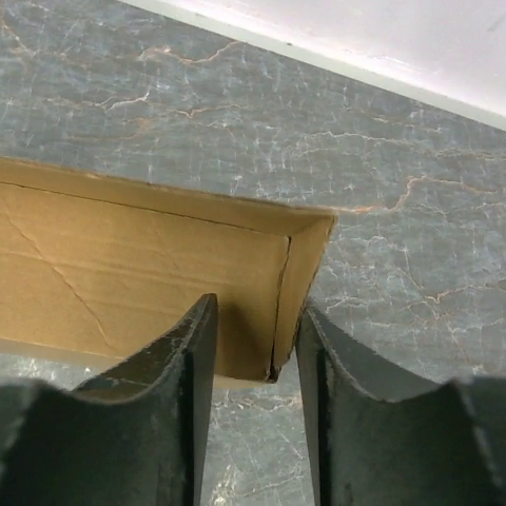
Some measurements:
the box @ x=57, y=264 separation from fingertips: 8.3 cm.
